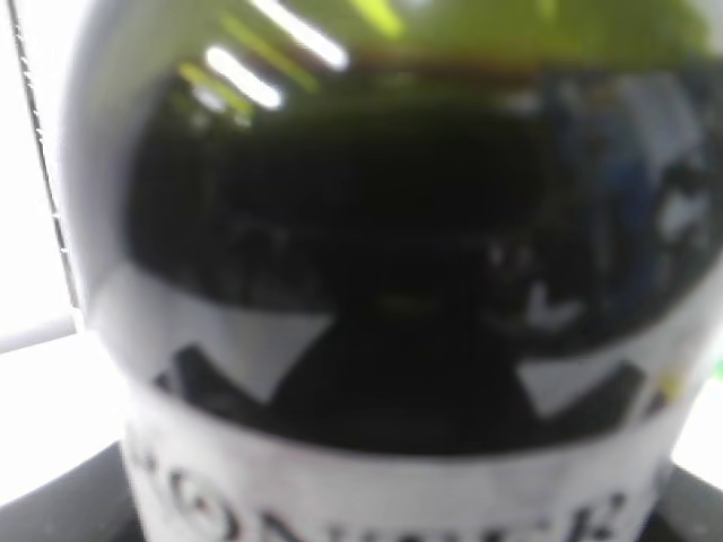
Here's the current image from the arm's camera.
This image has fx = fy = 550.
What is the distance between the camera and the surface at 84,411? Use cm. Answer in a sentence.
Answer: Measured from the camera, the surface at 84,411 is 23 centimetres away.
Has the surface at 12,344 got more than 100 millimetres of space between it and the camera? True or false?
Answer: true
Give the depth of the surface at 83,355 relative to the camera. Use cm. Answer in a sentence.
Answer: The surface at 83,355 sits 26 centimetres from the camera.
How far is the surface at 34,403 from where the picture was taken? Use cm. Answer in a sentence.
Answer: The z-distance from the camera to the surface at 34,403 is 23 centimetres.
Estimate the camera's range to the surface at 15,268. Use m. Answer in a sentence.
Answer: From where the picture was taken, the surface at 15,268 is about 0.29 metres away.
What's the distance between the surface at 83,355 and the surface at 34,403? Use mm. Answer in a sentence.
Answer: As the crow flies, the surface at 83,355 to the surface at 34,403 is 39 millimetres.
